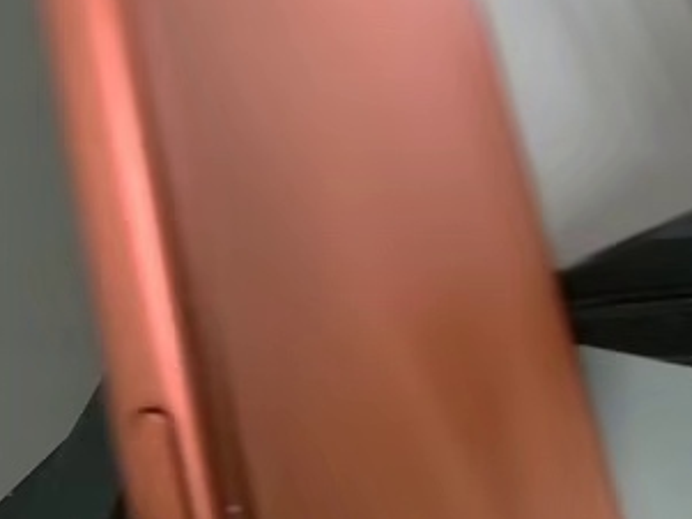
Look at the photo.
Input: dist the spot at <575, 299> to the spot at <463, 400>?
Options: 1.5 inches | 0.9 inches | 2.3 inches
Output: 1.5 inches
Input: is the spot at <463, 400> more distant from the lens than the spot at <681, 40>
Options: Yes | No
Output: No
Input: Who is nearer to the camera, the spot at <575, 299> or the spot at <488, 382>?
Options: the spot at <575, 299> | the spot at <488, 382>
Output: the spot at <488, 382>
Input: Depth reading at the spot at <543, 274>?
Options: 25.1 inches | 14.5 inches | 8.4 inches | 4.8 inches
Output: 4.8 inches
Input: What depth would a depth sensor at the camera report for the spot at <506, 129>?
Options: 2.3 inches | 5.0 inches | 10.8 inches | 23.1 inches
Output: 5.0 inches
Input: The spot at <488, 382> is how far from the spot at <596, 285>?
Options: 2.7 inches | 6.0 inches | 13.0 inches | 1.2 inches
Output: 1.2 inches
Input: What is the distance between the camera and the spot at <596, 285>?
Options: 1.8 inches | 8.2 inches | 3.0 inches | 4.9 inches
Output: 4.9 inches
